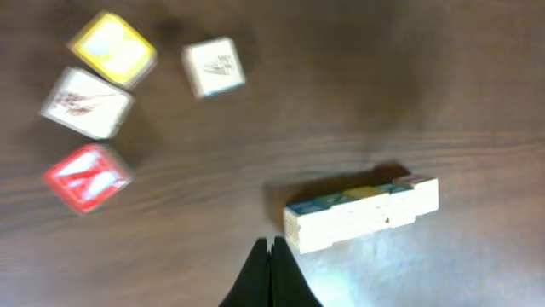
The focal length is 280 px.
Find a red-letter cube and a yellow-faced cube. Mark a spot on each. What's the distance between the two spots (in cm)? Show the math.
Red-letter cube: pixel (88, 177), depth: about 15.8 cm
Yellow-faced cube: pixel (112, 49), depth: about 15.7 cm
Offset in the image plane: about 7.5 cm
Depth offset = 15.8 - 15.7 = 0.1 cm
Total distance = sqrt(offset in the image plane^2 + depth offset^2) = sqrt(7.5^2 + 0.1^2) = 7.5 cm
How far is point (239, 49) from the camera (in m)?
0.215
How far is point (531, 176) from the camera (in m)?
0.373
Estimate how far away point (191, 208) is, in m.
0.211
